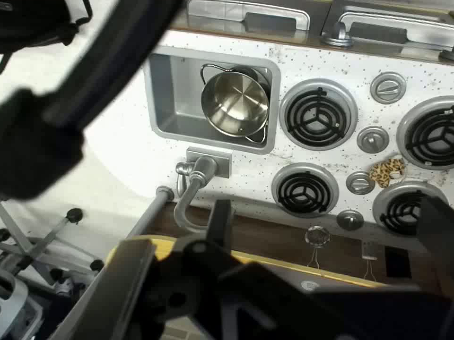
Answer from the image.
<question>How wide does the hand have to open to take the knob, in cm? Answer in JSON.</question>
<answer>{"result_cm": 5.4}</answer>
<question>How far are the stove located at (x=349, y=158) and the knob located at (x=361, y=182) from each other, in cm? Answer in JSON.</question>
<answer>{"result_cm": 5.7}</answer>
<question>What's the 3D distance the plush toy located at (x=388, y=172) to the silver pot located at (x=235, y=103), in cm? Answer in JSON.</question>
<answer>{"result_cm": 30.1}</answer>
